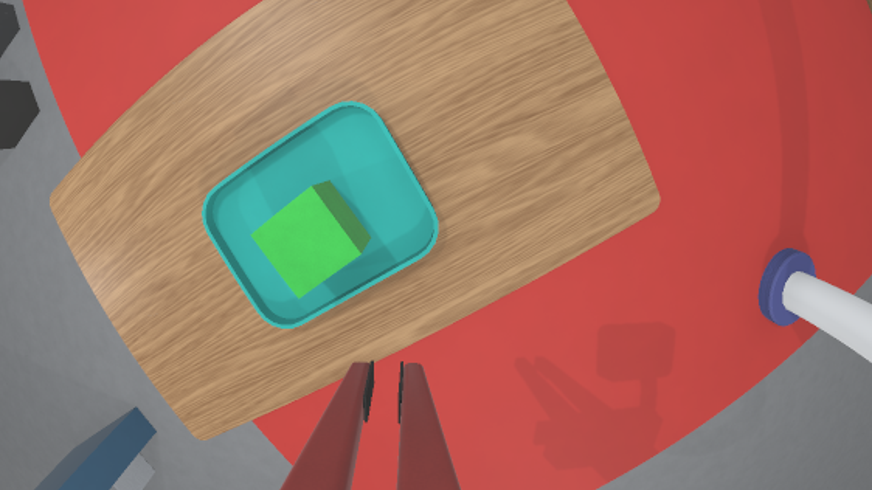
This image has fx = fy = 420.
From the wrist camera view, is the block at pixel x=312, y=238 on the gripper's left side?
yes
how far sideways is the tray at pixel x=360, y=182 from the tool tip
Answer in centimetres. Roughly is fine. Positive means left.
4
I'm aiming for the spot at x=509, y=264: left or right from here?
right
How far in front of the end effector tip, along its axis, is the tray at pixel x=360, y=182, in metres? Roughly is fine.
0.22
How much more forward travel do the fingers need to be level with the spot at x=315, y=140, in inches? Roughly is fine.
9
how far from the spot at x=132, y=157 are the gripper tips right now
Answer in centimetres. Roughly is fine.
36
